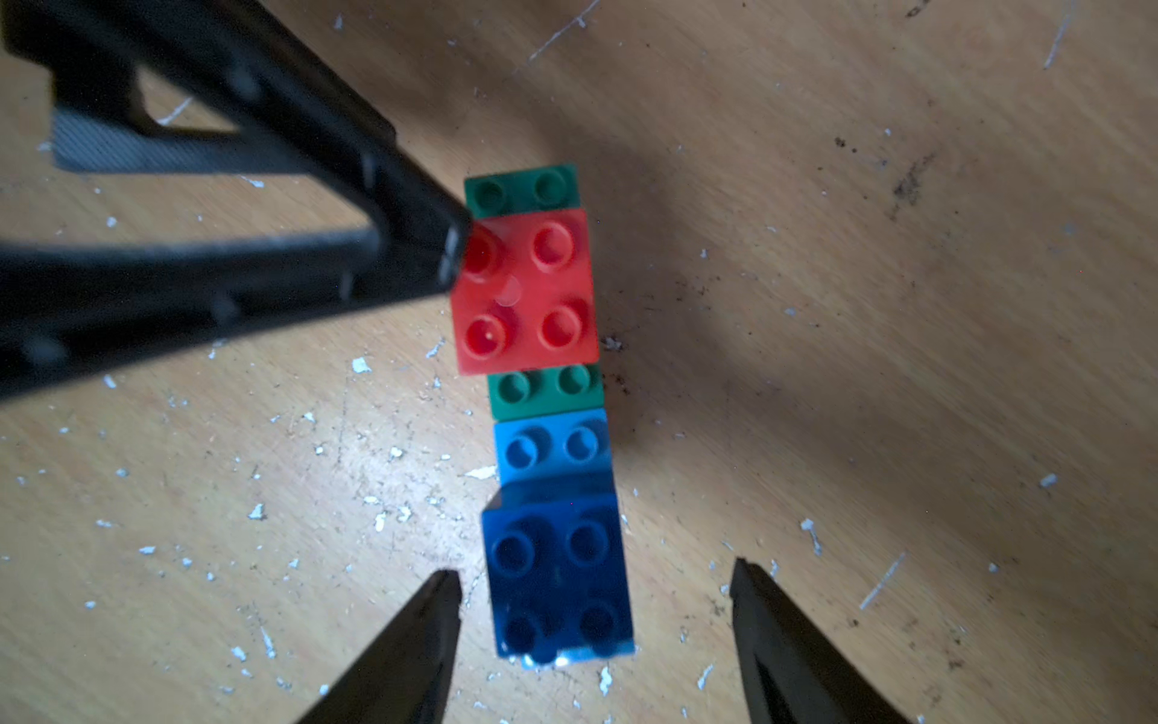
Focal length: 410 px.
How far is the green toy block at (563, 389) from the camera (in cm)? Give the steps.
Real size ≈ 3.1 cm
Opposite edges: (490, 399), (603, 384)
Apparent size = sqrt((603 - 490)^2 + (399 - 384)^2) = 114 px
Depth = focal length * real size / apparent size = 410 * 3.1 / 114 = 11.1 cm
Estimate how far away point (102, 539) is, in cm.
18.8
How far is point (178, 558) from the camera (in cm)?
18.8
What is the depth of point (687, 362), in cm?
18.4
